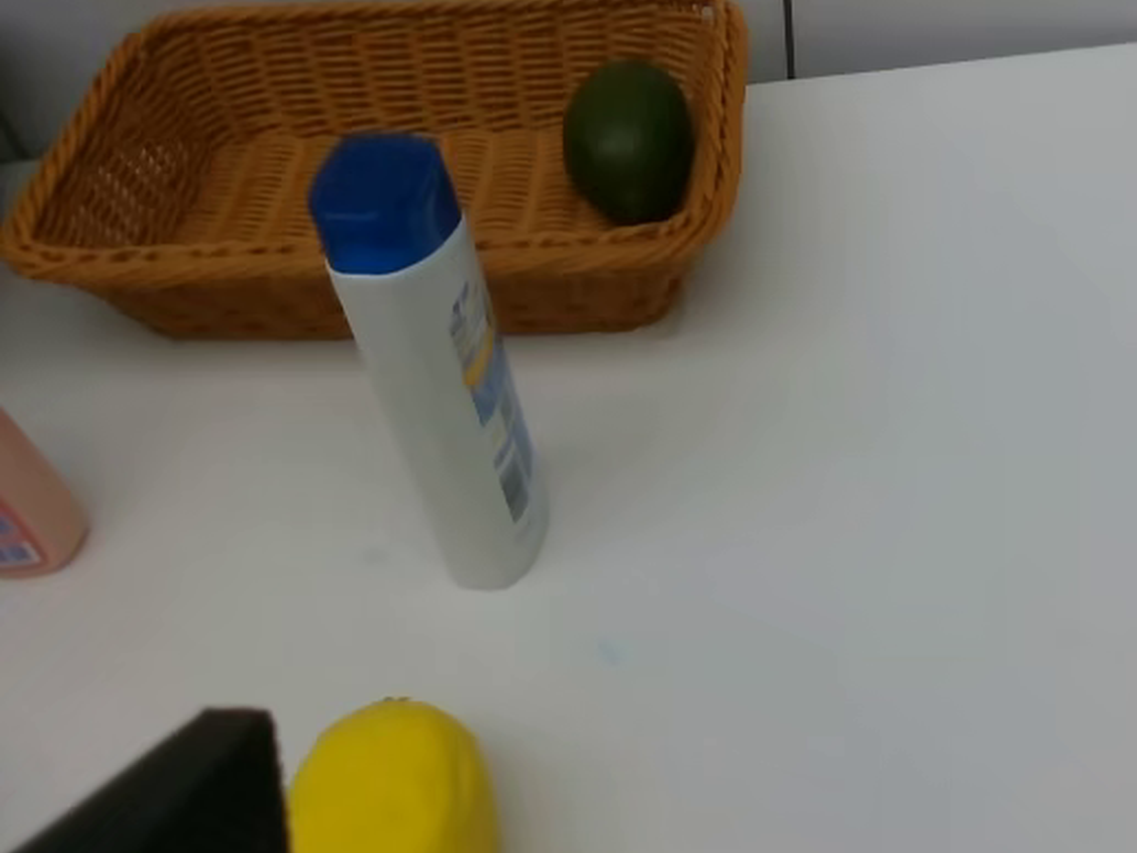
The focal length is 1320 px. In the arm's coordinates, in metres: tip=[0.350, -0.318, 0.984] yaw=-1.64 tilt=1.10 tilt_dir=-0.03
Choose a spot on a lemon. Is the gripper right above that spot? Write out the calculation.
Lemon: at (390, 843)
Where the gripper would land: below the picture
Offset right in the picture ~ -0.105 m
Offset up in the picture ~ 0.092 m
Picture right, in the arm's axes = (cos(yaw), sin(yaw)) = (cos(-1.64), sin(-1.64)) = (-0.069, -0.998)
Picture up, in the arm's axes = (-sin(yaw), cos(yaw)) = (0.998, -0.069)
Move = offset right * picture right + offset up * picture up = -0.105 * (-0.069, -0.998) + 0.092 * (0.998, -0.069) = (0.099, 0.098) m
Goal = tip + move = (0.350, -0.318) + (0.099, 0.098) = (0.449, -0.220) m
Length of the move = sqrt(0.099**2 + 0.098**2) = 0.139 m
Lined up (within 0.02 m)? 0.139 >= 0.02, so no
